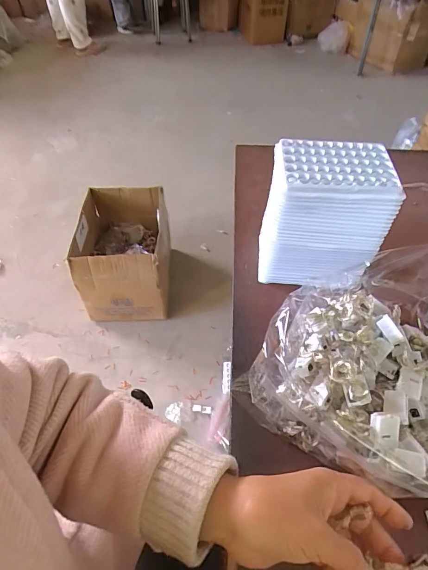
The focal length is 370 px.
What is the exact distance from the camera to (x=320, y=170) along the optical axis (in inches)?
15.64

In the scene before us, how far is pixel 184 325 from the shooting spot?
130.2 centimetres

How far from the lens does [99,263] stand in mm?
1102

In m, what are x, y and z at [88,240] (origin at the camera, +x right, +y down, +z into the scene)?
(-0.477, -0.168, 1.396)

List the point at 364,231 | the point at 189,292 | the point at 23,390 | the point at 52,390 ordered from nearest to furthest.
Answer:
the point at 23,390 → the point at 52,390 → the point at 364,231 → the point at 189,292

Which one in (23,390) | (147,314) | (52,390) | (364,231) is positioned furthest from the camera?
(147,314)

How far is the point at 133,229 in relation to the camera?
1380mm

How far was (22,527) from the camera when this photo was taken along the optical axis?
20.8 centimetres

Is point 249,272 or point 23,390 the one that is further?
point 249,272

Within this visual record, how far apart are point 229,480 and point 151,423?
8.1 centimetres

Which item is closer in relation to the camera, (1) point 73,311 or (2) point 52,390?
(2) point 52,390

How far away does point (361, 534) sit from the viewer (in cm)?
29.0

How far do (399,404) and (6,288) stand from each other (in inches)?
58.58

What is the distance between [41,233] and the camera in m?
1.608

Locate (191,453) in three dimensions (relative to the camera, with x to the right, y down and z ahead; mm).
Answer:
(-17, 133, 291)

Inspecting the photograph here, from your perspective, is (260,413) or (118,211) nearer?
(260,413)

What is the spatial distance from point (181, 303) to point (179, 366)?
0.286m

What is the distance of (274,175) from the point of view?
483mm

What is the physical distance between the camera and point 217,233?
5.364 feet

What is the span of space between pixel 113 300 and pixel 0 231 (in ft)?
2.723

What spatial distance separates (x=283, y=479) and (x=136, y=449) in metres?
0.115

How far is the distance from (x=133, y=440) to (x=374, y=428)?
19.7 centimetres

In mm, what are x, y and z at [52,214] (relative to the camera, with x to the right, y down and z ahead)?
(-711, -311, 1622)
